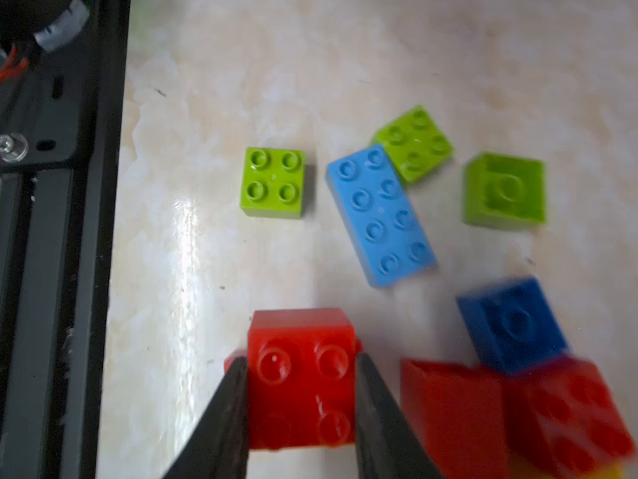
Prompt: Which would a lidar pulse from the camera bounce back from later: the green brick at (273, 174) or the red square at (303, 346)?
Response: the green brick

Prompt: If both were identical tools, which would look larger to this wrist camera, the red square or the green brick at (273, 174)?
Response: the red square

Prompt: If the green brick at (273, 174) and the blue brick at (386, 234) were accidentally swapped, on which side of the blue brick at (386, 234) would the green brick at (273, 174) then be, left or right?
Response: right

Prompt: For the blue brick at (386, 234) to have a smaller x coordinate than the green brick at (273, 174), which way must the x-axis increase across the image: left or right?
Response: left

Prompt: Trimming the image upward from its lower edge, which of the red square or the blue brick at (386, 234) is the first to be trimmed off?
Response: the red square

